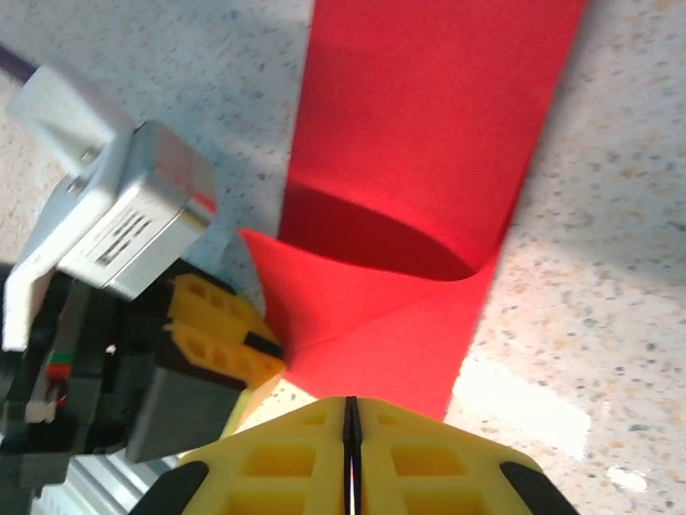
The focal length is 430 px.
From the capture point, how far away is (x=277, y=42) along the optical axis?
0.605ft

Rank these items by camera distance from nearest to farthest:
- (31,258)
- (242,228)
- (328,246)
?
(31,258)
(328,246)
(242,228)

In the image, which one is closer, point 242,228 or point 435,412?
point 435,412

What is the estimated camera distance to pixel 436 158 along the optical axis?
15.6 centimetres

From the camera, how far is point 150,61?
0.745ft

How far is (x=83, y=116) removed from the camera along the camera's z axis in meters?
0.116

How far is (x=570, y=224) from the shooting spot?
0.137 meters

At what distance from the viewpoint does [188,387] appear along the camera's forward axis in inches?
5.91

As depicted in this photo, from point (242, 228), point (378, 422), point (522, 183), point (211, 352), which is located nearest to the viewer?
point (378, 422)

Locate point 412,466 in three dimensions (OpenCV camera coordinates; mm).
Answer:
(12, 36, 72)

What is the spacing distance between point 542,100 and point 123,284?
143 mm

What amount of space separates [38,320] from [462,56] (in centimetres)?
16.5

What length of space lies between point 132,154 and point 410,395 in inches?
5.33

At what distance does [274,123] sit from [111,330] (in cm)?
10.9

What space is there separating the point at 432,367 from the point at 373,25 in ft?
0.442

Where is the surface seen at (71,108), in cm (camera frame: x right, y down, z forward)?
(-7.4, -4.1, 11.6)

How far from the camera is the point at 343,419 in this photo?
7.8 cm

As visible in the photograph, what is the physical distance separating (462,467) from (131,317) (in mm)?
130

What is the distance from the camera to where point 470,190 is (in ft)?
0.496

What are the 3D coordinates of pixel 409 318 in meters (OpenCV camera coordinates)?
(0.027, 0.025, 0.171)

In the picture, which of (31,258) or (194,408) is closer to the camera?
(31,258)

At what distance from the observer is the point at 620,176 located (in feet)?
0.419

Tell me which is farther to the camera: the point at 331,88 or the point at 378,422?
the point at 331,88
